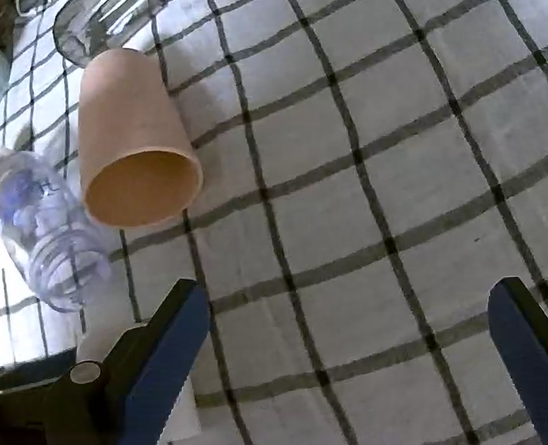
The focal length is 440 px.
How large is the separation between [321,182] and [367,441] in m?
0.141

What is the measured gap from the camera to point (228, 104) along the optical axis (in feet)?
0.910

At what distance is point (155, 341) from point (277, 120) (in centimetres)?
19.0

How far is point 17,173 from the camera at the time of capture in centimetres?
28.1

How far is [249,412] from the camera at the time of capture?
0.751ft

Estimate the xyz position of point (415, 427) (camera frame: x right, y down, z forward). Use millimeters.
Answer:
(64, 102, 188)

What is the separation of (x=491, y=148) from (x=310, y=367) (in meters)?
0.146

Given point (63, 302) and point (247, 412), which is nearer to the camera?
point (247, 412)

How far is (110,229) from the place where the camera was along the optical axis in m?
0.305

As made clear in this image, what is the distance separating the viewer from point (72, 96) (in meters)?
0.371

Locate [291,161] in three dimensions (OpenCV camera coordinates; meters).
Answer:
(0.010, -0.035, 0.247)

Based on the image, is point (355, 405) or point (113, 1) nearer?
point (355, 405)

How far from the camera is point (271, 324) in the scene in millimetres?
233

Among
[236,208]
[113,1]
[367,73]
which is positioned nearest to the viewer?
[367,73]

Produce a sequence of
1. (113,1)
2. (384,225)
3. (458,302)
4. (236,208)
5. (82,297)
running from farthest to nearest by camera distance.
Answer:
(113,1)
(82,297)
(236,208)
(384,225)
(458,302)

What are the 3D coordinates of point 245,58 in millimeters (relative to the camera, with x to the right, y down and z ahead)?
(-22, -110, 280)

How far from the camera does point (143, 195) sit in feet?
0.898

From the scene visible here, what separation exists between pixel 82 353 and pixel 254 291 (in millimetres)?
117

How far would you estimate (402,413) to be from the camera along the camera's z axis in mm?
192

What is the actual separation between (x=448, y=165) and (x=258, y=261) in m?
0.115

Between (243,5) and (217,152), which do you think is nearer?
(217,152)

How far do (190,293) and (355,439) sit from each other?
0.143m

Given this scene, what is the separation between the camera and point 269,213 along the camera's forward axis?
24.7cm
